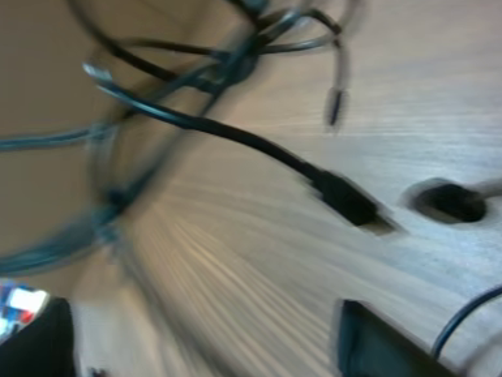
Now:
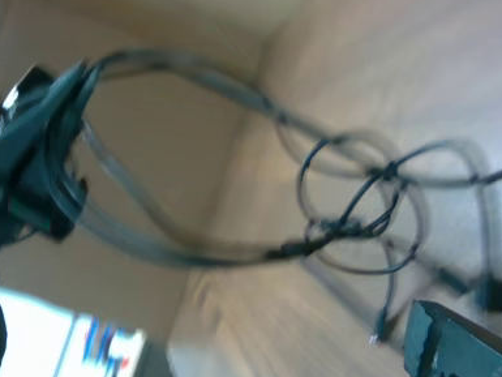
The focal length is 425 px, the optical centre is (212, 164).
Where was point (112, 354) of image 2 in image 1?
[13, 308]
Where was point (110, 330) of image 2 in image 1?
[12, 283]
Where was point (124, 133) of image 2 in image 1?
[36, 68]
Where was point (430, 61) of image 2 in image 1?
[383, 10]
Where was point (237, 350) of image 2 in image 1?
[142, 311]
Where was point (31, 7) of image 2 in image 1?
out of view
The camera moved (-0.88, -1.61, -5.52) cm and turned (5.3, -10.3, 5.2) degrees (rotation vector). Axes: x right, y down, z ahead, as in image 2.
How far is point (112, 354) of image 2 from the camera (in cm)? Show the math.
In image 1: (13, 308)
Lens distortion: small
With the camera's turn undone = (13, 308) rotated by (-5.3, 10.3, -5.2) degrees = (109, 357)
Parallax in x = 109 - 112 = -3 px, too small to triangulate
Depth ≈ 205.3 cm
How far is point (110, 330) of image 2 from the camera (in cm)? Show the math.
In image 1: (12, 283)
Lens distortion: small
With the camera's turn undone = (12, 283) rotated by (-5.3, 10.3, -5.2) degrees = (107, 332)
Parallax in x = 107 - 110 = -3 px, too small to triangulate
Depth ≈ 206.4 cm
